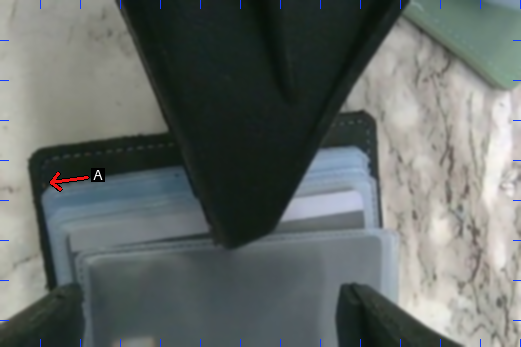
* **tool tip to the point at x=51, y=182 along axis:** 3 cm.
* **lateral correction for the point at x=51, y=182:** Left.
